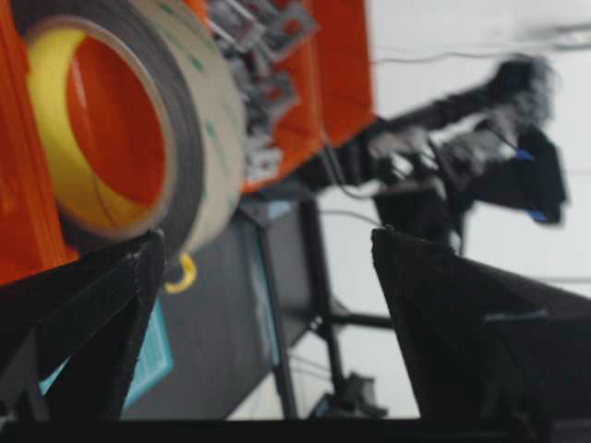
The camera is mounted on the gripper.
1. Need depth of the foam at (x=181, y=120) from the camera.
20.5 cm
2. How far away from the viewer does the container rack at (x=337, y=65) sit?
45.5 cm
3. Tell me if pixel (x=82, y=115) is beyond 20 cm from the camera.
Yes
